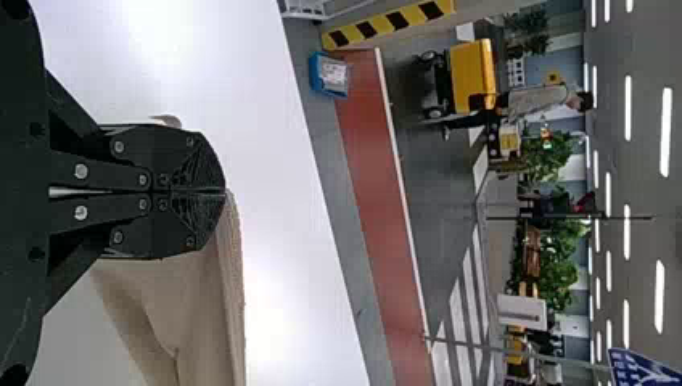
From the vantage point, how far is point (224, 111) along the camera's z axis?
45.0 cm

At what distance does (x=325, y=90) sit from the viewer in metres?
2.079

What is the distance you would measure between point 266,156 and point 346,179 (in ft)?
6.097

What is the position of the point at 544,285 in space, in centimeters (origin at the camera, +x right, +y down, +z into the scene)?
(578.1, 267.5, 983.1)

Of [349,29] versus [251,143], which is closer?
[251,143]

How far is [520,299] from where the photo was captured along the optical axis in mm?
7138

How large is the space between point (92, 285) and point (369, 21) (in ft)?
6.614

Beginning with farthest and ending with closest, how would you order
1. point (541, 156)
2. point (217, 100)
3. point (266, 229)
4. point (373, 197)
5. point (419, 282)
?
point (541, 156), point (419, 282), point (373, 197), point (266, 229), point (217, 100)

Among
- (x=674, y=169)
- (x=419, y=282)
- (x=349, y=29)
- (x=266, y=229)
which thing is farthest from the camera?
(x=674, y=169)

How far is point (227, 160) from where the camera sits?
45.1 cm

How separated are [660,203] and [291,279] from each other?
23.259 feet

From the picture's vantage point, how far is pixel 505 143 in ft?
27.038

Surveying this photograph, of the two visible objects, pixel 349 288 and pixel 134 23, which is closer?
pixel 134 23

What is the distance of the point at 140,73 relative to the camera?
358mm

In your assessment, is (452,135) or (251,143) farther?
(452,135)

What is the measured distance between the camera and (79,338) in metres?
0.300

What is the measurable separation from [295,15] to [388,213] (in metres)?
1.721

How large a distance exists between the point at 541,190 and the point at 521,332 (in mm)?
3810

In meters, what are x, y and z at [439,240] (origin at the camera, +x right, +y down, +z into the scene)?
(1.228, 0.609, 4.333)

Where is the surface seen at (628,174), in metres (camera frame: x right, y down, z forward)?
(6.136, -0.364, 7.372)

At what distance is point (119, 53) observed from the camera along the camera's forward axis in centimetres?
34.0

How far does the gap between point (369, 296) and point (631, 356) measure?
2.163 m

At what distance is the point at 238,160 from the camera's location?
1.534ft
